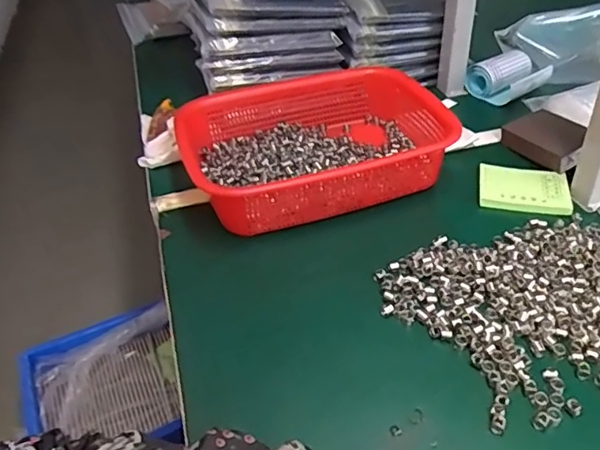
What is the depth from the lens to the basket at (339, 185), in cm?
61.3
